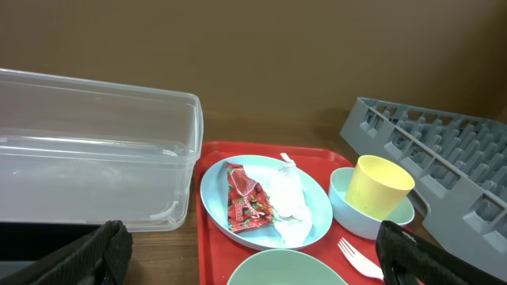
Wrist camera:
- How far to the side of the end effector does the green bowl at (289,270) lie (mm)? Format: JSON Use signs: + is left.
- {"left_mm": -36}
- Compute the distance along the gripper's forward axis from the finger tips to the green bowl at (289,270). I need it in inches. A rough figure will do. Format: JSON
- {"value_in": 4}
